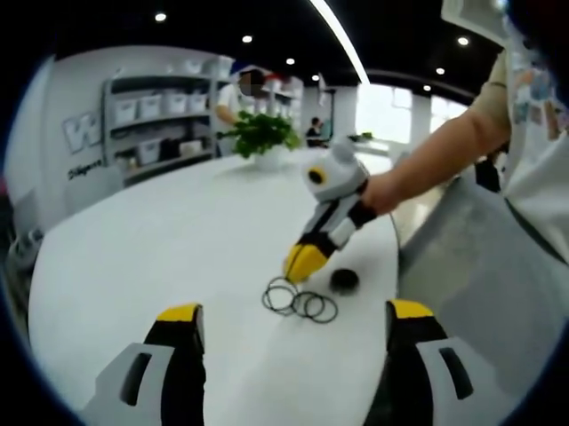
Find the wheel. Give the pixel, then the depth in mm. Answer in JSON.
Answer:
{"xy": [344, 280], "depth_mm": 242}

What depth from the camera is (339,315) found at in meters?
0.21

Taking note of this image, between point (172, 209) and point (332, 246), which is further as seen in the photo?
point (172, 209)

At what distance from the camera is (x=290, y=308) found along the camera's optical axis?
0.737 ft

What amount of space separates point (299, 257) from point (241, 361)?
0.14 meters

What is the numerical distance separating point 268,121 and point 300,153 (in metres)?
0.69

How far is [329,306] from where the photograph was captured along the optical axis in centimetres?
22.6

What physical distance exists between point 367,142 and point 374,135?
1.01 m

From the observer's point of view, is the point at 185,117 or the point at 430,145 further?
the point at 185,117

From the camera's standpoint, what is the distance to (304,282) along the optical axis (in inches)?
10.46

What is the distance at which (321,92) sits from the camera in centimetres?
173.0

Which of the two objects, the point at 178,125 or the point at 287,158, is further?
the point at 178,125

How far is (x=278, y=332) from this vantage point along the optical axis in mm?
192

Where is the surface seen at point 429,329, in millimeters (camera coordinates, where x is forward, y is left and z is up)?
(63, -70, -56)

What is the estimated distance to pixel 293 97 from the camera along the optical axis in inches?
144.39

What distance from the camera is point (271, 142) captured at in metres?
0.79

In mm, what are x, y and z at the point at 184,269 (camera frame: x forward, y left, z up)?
(279, 182, -88)

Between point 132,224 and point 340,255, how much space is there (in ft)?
1.83

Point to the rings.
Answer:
(301, 303)
